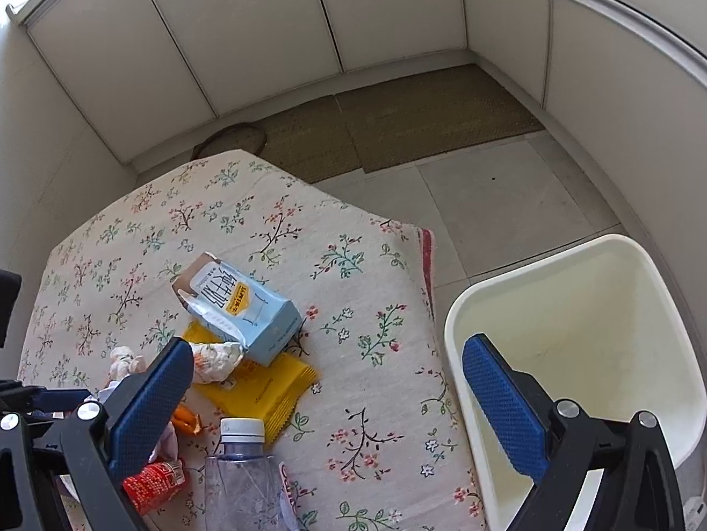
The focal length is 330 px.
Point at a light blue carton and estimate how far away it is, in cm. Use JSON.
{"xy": [240, 311], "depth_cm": 25.6}
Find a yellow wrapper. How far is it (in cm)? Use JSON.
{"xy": [267, 394], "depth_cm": 23.5}
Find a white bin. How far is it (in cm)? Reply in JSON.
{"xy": [586, 318], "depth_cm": 30.3}
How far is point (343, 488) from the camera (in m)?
0.189
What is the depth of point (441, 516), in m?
0.158
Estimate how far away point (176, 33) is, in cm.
67.6
